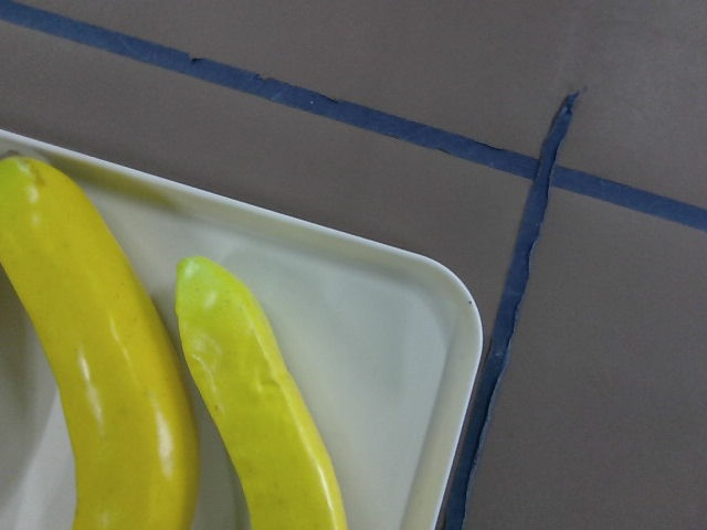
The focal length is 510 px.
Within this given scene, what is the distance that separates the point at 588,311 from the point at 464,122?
101mm

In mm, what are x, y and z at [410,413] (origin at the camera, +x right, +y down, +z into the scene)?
(24, 61, 215)

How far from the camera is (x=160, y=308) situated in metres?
0.22

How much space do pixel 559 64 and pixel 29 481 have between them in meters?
0.29

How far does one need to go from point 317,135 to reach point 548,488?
183 millimetres

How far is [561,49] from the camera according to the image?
23.8 cm

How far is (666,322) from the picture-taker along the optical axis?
0.23 meters

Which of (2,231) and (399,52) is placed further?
(399,52)

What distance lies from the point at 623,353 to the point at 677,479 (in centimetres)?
5.8

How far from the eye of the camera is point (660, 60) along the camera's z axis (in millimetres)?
239

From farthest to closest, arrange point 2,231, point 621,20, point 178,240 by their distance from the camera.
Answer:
point 621,20
point 178,240
point 2,231

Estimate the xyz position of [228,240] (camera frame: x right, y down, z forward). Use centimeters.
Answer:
(-5.4, -1.2, 22.0)

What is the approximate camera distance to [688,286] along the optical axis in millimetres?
229

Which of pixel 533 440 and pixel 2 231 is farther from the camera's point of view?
pixel 533 440

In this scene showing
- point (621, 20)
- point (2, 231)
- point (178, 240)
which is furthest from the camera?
point (621, 20)

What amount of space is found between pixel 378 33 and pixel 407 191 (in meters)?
0.07

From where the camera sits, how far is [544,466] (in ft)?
0.72

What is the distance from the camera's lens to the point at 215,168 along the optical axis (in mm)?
226

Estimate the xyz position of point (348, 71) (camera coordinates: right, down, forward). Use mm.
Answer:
(-2, -89, 233)

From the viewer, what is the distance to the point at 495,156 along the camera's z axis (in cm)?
23.2

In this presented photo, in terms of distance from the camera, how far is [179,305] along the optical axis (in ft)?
0.64

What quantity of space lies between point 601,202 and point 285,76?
15.3 centimetres

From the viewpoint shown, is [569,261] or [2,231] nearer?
[2,231]
